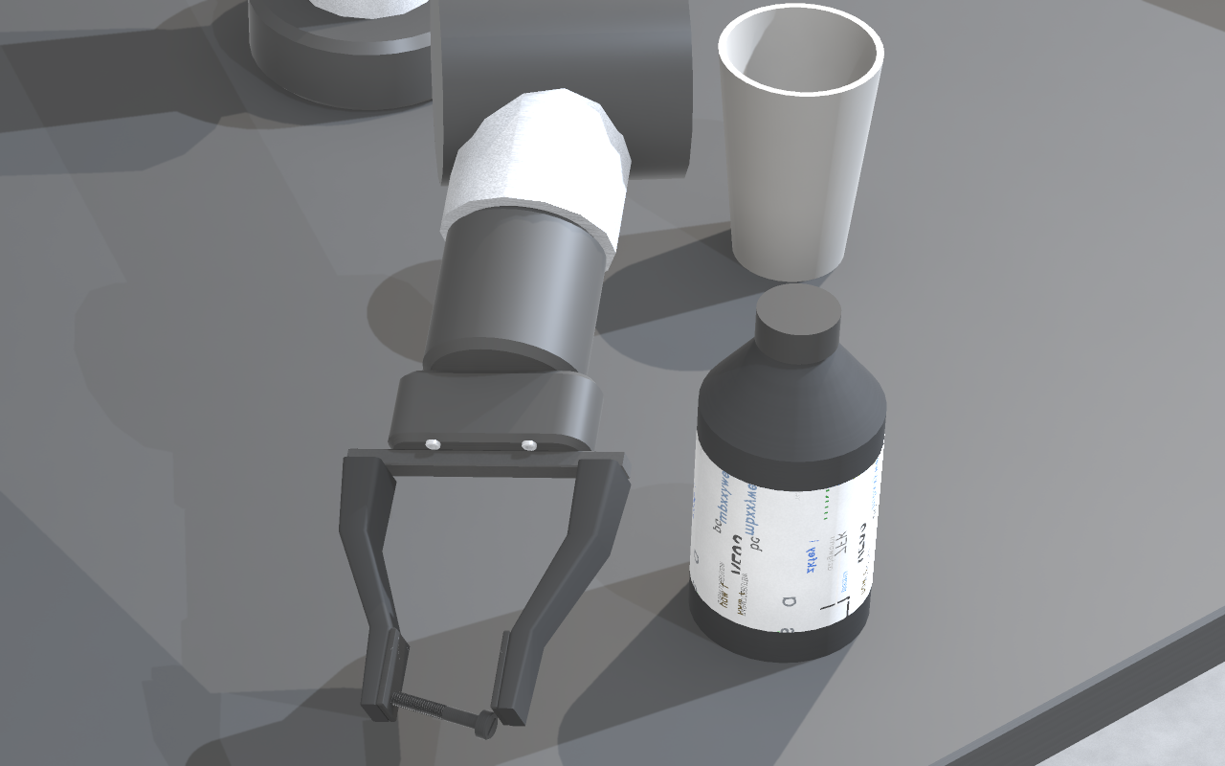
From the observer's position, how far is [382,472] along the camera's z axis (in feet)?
4.669

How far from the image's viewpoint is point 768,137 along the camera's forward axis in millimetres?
1679

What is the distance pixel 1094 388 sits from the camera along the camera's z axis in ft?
5.514

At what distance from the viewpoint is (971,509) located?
162.0cm

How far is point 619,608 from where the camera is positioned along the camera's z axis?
1.570 meters

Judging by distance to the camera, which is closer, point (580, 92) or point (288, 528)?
point (580, 92)

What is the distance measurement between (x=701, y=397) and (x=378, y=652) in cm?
18.6

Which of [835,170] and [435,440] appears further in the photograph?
[835,170]

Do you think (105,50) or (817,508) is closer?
(817,508)

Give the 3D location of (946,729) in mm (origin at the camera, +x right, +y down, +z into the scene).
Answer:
(120, 124, 1524)

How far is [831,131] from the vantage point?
1.677 metres

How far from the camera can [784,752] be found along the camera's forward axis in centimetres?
151.3

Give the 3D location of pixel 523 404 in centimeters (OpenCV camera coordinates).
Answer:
(-3.0, 0.7, 141.3)

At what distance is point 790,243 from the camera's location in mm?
1715

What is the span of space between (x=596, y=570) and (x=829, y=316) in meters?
0.149

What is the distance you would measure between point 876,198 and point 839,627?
0.284m

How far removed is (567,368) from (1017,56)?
1.649 feet
